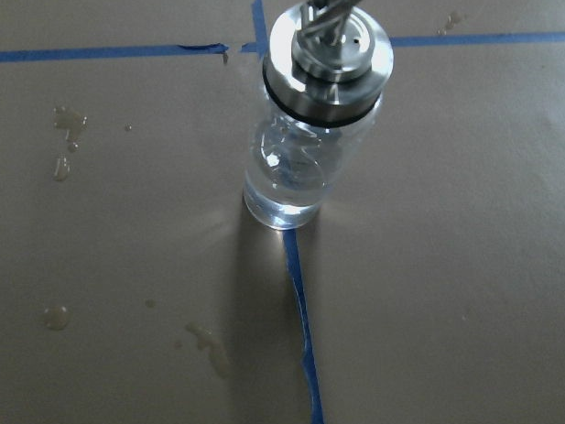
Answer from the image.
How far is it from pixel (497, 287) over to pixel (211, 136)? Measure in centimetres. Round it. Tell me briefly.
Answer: A string stretched from pixel (497, 287) to pixel (211, 136) would measure 25 centimetres.
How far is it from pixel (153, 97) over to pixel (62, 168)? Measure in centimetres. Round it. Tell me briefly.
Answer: A string stretched from pixel (153, 97) to pixel (62, 168) would measure 9 centimetres.
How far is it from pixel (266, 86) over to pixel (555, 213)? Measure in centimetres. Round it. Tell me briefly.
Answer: A string stretched from pixel (266, 86) to pixel (555, 213) would measure 30 centimetres.
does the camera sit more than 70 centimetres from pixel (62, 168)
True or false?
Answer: false
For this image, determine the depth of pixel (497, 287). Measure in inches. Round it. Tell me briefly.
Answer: Pixel (497, 287) lies at roughly 13 inches from the camera.
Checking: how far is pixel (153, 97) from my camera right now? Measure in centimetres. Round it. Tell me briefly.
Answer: The distance between the lens and pixel (153, 97) is 33 centimetres.
